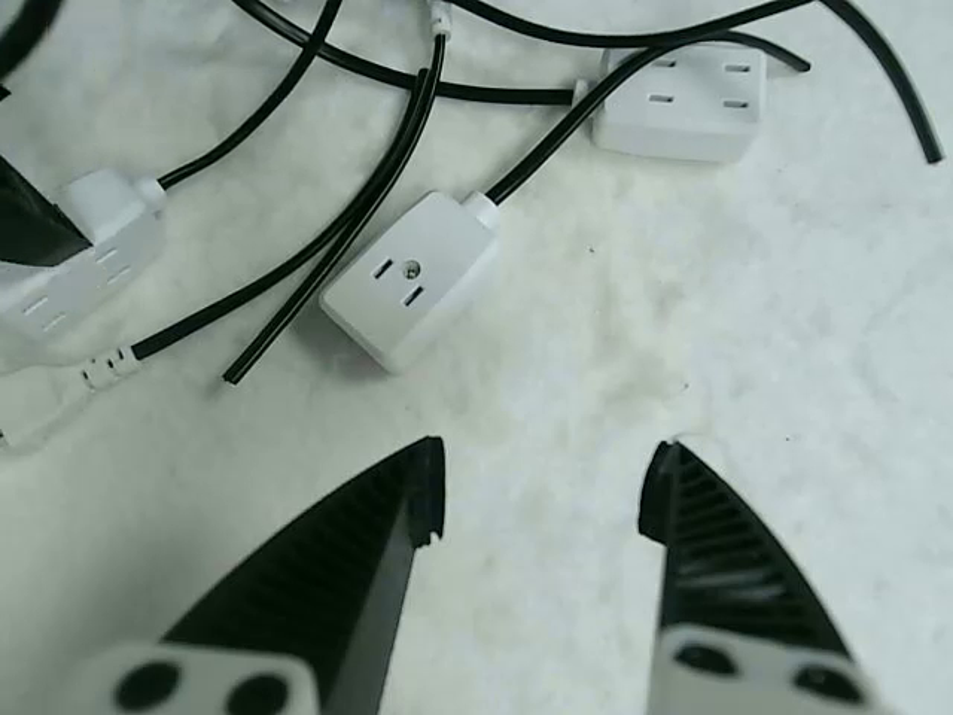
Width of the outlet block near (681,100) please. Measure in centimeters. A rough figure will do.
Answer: 4 cm
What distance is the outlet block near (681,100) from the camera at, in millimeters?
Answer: 198 mm
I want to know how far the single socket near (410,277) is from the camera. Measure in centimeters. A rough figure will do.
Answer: 19 cm
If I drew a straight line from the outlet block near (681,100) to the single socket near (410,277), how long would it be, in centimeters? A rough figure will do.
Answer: 10 cm
